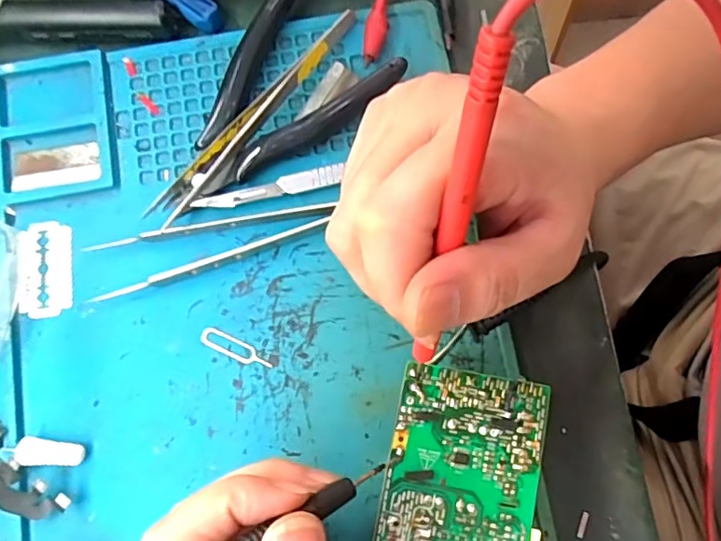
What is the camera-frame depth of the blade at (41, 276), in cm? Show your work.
Edge pixels: (44, 222), (44, 319)
Real span across the view ≈ 4.3 cm
Span in pixels = 319 - 222 = 97 px
Focal length ≈ 560 px
Depth = focal length * real span / span in pixels = 560 * 4.3 / 97 = 24.8 cm
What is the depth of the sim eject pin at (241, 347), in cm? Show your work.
Edge pixels: (201, 331), (274, 367)
Real span across the view ≈ 3.5 cm
Span in pixels = sqrt((274 - 201)^2 + (367 - 331)^2) = 81 px
Depth = focal length * real span / span in pixels = 560 * 3.5 / 81 = 24.2 cm
